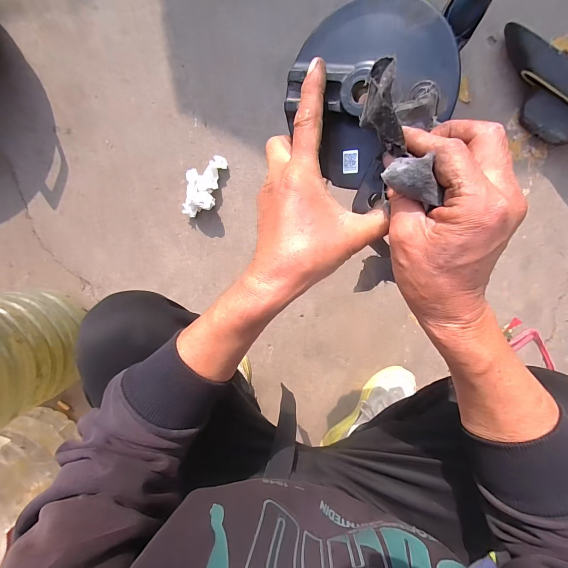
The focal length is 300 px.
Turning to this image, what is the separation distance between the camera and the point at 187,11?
0.587 m

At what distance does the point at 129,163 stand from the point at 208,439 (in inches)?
22.09

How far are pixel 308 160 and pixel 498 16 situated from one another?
2.222 feet

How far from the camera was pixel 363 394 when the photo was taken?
66.9 centimetres

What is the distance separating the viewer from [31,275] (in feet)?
2.182

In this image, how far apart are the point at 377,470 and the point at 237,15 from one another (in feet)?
2.650

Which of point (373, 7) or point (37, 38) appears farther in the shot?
point (37, 38)

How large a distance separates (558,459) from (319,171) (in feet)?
0.905

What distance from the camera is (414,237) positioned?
8.02 inches

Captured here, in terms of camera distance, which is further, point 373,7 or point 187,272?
point 187,272

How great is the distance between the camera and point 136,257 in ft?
2.148

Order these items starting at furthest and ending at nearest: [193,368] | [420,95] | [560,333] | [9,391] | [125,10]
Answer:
[560,333] → [125,10] → [9,391] → [193,368] → [420,95]

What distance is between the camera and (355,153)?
24.6 cm

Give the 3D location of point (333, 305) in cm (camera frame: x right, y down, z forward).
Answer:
(10.8, 4.8, 66.0)

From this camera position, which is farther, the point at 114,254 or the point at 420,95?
the point at 114,254

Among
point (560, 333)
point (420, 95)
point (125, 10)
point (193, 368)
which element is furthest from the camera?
point (560, 333)

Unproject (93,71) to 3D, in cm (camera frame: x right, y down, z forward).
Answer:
(-38.4, -42.7, 61.0)

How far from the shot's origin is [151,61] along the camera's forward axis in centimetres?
60.0

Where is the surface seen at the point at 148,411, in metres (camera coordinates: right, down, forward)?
(-0.111, 0.105, 0.248)

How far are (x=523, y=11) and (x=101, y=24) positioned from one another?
814mm

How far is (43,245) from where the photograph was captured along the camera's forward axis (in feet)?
2.164

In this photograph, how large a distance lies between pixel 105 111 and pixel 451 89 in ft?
2.170

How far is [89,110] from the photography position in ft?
2.018
